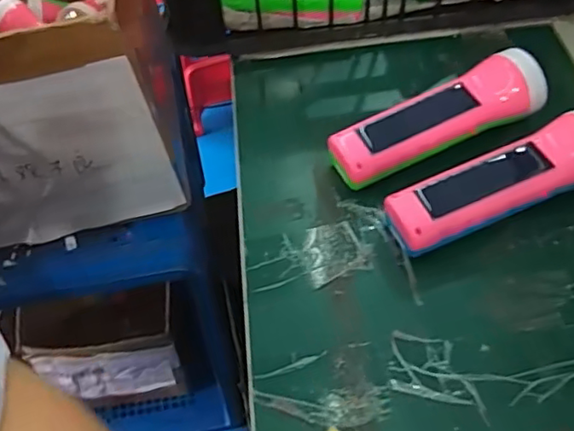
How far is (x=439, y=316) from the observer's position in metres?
0.380

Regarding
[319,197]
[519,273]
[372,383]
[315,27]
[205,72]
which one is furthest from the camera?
[205,72]

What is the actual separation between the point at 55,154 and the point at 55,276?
0.158 meters

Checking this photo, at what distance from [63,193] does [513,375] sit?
0.447m

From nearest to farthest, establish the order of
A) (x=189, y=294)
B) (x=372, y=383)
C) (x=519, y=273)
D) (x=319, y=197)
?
(x=372, y=383)
(x=519, y=273)
(x=319, y=197)
(x=189, y=294)

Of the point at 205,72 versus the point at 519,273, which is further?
the point at 205,72

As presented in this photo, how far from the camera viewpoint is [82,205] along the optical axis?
627 mm

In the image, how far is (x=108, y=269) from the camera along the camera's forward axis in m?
0.631

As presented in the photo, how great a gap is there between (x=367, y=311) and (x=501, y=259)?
0.101 metres

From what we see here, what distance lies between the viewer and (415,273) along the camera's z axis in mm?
398

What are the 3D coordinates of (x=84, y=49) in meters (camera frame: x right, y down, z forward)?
(-0.162, -0.132, 0.464)

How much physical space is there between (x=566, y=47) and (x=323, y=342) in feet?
1.173

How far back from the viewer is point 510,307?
38.1 centimetres

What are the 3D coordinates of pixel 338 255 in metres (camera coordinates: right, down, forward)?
(0.035, 0.028, 0.410)

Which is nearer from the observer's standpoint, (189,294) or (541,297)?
(541,297)

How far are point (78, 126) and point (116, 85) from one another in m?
0.057

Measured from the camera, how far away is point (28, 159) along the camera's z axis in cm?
53.8

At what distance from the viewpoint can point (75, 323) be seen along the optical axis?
1.121m

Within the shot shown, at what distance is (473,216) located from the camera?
38.7 centimetres

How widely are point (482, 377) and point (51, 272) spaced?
466mm

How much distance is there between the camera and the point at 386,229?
16.50 inches

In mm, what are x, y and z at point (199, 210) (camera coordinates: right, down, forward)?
(-160, -10, 1067)

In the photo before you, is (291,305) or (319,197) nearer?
(291,305)
